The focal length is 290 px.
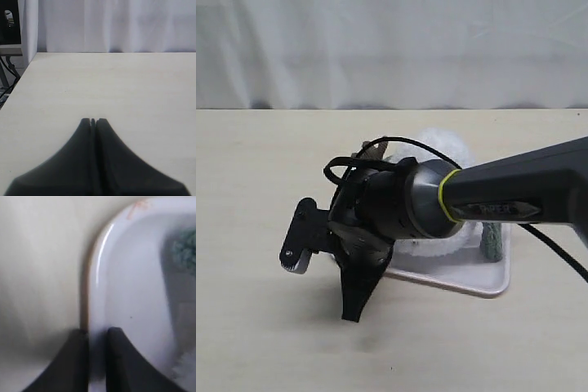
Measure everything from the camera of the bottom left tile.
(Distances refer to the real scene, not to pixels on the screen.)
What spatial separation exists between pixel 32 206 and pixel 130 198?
0.139 ft

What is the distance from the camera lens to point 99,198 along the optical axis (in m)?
0.118

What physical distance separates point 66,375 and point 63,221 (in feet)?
0.199

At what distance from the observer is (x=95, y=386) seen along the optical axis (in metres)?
0.128

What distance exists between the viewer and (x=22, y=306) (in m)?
0.115

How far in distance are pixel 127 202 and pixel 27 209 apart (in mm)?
43

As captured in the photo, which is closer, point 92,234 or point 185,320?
point 92,234

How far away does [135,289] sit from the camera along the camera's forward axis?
129 mm

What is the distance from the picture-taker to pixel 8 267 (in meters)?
0.109

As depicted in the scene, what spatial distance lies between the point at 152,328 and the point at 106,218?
55 mm

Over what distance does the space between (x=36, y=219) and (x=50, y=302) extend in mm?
34

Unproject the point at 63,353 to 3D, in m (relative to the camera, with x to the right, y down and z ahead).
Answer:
(-0.011, 0.019, 0.095)

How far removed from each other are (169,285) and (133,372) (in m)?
0.063

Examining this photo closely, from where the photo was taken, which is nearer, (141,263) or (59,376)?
(59,376)

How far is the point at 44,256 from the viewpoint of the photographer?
0.114 m

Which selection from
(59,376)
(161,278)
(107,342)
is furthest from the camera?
(161,278)

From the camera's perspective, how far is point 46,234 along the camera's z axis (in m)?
0.112

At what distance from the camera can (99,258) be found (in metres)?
0.117

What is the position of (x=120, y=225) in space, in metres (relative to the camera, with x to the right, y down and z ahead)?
(0.009, -0.027, 0.115)

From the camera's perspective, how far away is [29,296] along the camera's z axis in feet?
0.377

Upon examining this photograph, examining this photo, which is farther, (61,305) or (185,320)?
(185,320)

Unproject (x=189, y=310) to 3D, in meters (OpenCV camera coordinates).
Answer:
(0.044, 0.008, 0.144)

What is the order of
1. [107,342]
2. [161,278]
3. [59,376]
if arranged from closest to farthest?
[59,376] < [107,342] < [161,278]
